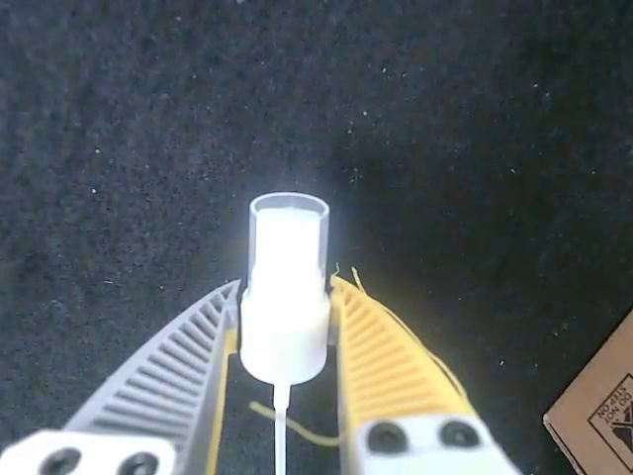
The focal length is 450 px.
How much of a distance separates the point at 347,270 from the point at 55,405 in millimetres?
118

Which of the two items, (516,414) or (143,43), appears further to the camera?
(516,414)

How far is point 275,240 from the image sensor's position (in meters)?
0.108

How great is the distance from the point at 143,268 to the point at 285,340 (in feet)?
0.195

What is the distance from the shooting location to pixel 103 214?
0.140 meters

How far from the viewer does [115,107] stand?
0.425 ft

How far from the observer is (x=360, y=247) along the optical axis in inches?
5.79

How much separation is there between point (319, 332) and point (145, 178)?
0.229 ft

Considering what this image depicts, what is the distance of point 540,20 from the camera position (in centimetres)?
12.5

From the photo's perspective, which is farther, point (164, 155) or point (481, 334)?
point (481, 334)

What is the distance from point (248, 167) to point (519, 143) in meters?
0.082

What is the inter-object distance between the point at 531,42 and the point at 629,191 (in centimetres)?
5.9

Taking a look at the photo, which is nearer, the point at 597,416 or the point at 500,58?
the point at 500,58

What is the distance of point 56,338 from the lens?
15.5 cm

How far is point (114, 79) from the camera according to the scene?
12.7cm

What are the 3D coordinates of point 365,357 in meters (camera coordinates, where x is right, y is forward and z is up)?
(0.013, 0.101, -0.028)

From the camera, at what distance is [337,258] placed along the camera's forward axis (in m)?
0.148

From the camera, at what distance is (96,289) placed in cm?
14.9

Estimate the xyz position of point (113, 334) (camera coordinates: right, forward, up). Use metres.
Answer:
(-0.066, 0.155, -0.035)

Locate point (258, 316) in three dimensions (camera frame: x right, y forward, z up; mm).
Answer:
(-12, 115, -22)

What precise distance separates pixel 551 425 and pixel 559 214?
0.271ft
